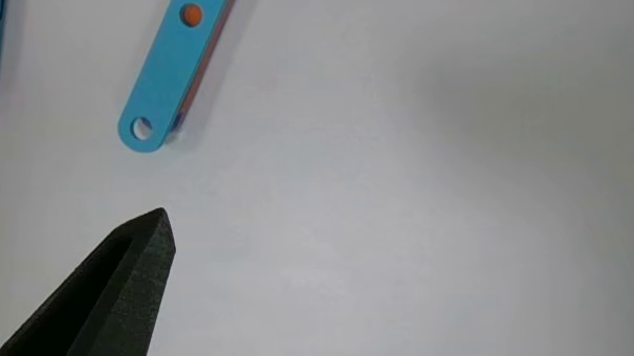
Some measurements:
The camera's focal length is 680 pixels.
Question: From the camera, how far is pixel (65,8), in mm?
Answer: About 311 mm from the camera.

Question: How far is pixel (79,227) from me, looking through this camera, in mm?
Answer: Roughly 319 mm.

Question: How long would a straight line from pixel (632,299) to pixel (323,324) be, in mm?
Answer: 132 mm

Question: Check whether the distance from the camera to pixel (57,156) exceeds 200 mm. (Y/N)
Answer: Y

